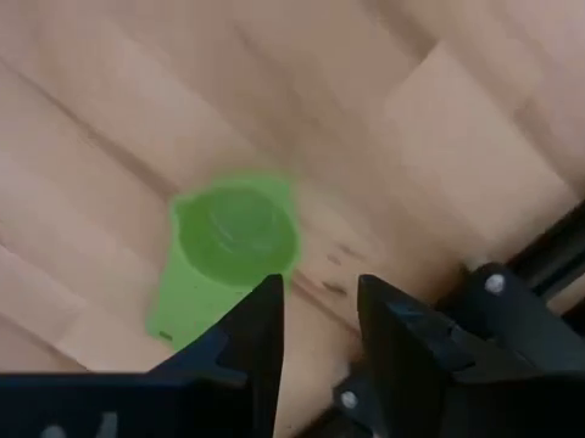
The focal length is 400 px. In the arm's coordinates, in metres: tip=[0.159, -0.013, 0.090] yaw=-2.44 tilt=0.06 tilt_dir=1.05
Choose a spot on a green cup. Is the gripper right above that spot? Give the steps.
Green cup: pixel (233, 239)
Where the gripper would land: (320, 183)
Offset right in the image: about -0.043 m
Offset up in the image: about -0.023 m
Image right, in the arm's axes = (cos(yaw), sin(yaw)) = (cos(-2.44), sin(-2.44)) = (-0.764, -0.645)
Image up, in the arm's axes = (-sin(yaw), cos(yaw)) = (0.645, -0.764)
Move = offset right * image right + offset up * image up = -0.043 * (-0.764, -0.645) + (-0.023) * (0.645, -0.764) = (0.018, 0.045) m
Target = tip + move = (0.159, -0.013) + (0.018, 0.045) = (0.177, 0.032) m
Distance to move = sqrt(0.018^2 + 0.045^2) = 0.048 m
Lined up (within 0.02 m)? 0.048 >= 0.02, so no
